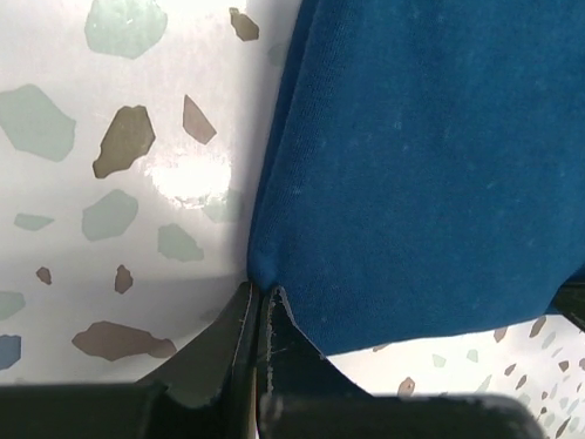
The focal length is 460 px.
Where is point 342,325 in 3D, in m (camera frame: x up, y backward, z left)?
(-0.039, -0.169, -0.019)

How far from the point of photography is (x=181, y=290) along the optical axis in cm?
13.8

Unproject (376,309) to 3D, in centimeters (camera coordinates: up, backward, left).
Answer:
(-3.4, -17.4, -3.2)

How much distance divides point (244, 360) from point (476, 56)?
0.127 m

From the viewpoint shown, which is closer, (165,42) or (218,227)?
(165,42)

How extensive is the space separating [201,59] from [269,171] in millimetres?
38

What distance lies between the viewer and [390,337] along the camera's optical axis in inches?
7.26

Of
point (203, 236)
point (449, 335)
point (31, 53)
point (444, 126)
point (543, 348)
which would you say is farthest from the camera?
point (543, 348)

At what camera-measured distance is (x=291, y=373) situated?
7.8cm

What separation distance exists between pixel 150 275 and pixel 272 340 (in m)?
0.052

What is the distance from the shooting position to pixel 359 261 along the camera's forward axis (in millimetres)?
161

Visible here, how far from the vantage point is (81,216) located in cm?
11.5

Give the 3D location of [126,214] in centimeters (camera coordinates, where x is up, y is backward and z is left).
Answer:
(0.1, -12.1, 4.4)

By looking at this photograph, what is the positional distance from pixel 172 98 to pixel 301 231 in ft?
0.185

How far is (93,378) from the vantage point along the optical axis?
5.23 inches

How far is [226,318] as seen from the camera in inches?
4.29

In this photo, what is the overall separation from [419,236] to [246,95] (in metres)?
0.084

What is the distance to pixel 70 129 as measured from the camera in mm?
107

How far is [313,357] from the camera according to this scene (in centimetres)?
8.7

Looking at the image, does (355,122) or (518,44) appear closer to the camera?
(355,122)

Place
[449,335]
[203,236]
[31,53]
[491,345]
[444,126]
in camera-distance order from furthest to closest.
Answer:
[491,345] > [449,335] > [444,126] > [203,236] > [31,53]

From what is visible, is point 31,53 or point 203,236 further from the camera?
point 203,236
